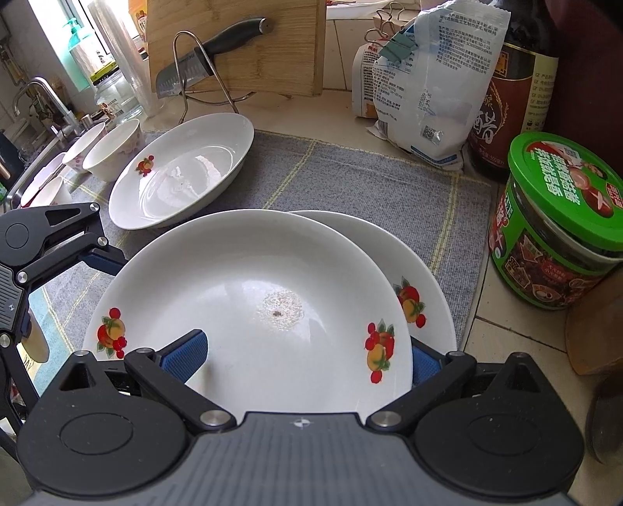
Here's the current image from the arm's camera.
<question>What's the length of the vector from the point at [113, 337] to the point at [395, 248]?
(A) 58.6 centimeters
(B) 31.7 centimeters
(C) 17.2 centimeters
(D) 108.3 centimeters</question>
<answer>(C) 17.2 centimeters</answer>
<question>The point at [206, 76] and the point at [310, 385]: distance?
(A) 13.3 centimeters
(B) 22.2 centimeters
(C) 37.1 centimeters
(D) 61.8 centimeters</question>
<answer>(C) 37.1 centimeters</answer>
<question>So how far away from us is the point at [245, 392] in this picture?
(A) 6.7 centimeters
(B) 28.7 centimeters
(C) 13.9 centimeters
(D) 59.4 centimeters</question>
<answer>(C) 13.9 centimeters</answer>
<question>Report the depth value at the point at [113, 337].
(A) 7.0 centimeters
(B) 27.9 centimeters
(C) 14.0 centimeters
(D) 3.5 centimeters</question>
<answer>(C) 14.0 centimeters</answer>
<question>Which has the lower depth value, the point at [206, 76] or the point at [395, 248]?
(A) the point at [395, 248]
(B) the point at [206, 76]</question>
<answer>(A) the point at [395, 248]</answer>
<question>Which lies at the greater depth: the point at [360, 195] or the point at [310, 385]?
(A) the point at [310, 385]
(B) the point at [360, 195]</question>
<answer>(B) the point at [360, 195]</answer>
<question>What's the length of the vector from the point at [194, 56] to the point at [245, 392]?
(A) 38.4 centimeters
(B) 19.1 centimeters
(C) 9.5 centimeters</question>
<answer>(A) 38.4 centimeters</answer>
